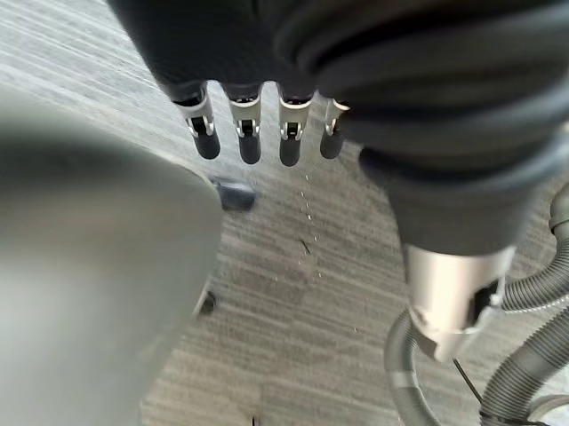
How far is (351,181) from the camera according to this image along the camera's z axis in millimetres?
624

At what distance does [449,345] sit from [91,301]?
18.1 cm

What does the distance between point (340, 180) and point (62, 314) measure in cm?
55.2

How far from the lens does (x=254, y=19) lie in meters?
0.061

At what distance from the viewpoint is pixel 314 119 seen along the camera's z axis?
0.603 meters

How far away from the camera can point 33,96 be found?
0.557m

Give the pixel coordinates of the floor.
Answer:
(293, 257)

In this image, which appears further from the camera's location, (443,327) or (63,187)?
(63,187)

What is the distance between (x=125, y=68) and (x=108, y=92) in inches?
2.38

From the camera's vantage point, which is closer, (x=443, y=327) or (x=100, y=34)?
(x=443, y=327)

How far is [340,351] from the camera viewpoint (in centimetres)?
67.9

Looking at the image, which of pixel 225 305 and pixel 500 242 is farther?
pixel 225 305

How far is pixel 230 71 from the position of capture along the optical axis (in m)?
0.081

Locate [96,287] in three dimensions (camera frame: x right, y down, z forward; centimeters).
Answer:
(-11.1, 3.5, 16.2)

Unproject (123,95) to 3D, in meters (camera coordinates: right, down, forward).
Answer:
(-0.337, -0.272, 0.569)

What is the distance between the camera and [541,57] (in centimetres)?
4.1

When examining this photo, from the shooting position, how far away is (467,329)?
8.8 centimetres

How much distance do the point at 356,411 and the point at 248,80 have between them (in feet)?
2.702
